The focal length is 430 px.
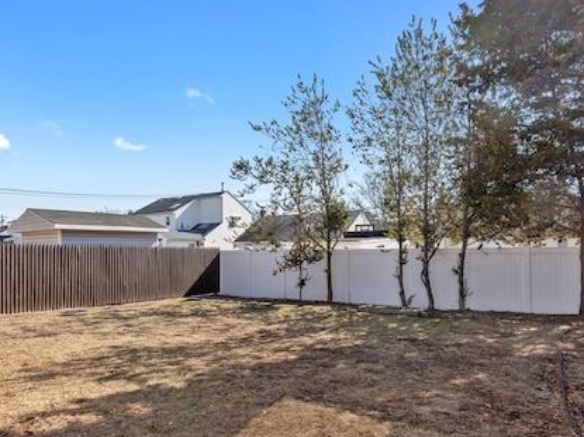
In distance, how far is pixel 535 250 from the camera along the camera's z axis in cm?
915

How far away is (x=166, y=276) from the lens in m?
12.9

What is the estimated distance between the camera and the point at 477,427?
10.2 feet

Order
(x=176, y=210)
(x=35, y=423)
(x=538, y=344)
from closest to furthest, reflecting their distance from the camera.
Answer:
(x=35, y=423) → (x=538, y=344) → (x=176, y=210)

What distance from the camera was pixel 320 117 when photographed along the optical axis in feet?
37.2

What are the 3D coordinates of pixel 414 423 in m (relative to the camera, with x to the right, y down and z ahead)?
(0.92, 1.55, 3.17)

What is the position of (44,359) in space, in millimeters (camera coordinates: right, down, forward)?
(-3132, 1780, 5213)

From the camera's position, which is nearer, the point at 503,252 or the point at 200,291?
the point at 503,252

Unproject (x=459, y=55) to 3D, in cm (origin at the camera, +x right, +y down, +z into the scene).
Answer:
(351, -341, 947)

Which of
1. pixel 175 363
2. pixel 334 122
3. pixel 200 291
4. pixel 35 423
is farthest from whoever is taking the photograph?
pixel 200 291

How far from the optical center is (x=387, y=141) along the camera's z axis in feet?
33.0

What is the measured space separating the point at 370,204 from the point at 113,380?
8208 millimetres

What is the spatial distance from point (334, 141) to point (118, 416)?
30.0ft

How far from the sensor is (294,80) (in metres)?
11.2

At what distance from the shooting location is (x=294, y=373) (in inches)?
183

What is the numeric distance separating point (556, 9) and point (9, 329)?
11424 mm

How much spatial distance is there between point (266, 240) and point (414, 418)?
360 inches

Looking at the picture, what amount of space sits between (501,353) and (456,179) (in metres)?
4.59

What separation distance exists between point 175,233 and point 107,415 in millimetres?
23610

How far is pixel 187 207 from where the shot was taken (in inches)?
1183

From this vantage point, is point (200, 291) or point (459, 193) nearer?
point (459, 193)

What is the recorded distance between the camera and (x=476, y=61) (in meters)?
9.27

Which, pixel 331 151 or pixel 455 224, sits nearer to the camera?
pixel 455 224
